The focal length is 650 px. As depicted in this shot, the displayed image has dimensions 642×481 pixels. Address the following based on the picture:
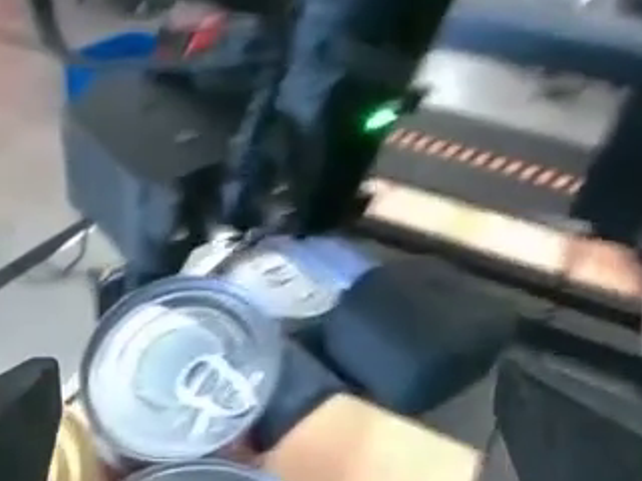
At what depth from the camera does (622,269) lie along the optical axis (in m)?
0.589

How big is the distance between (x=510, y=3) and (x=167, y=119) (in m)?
0.696

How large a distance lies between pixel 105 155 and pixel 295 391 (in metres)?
0.107

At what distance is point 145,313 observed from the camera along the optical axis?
0.856 ft

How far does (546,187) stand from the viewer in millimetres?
2546

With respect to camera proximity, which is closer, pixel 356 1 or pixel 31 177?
pixel 356 1

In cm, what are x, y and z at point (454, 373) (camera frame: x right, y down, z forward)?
(3.7, 3.8, 18.9)

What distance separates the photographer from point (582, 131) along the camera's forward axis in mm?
3055

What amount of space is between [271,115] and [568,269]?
437 mm

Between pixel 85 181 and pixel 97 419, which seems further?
pixel 97 419

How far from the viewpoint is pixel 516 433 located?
0.105 m

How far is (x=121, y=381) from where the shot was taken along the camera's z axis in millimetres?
243

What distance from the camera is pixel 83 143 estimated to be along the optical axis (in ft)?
0.593

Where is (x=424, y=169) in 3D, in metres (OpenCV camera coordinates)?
(0.375, -0.266, 2.555)

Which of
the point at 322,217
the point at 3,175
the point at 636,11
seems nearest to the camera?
the point at 322,217

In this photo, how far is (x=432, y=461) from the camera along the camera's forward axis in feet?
1.069

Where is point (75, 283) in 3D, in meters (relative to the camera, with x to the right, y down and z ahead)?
(-0.680, 0.118, 1.714)

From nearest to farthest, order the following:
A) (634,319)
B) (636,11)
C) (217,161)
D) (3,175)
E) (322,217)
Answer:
(217,161) → (322,217) → (634,319) → (636,11) → (3,175)

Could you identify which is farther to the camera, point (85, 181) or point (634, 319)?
point (634, 319)

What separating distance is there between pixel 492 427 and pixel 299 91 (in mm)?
291

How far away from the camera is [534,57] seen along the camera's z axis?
2.516 feet

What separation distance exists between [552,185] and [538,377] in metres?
2.593

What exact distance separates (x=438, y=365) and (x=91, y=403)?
0.133 m
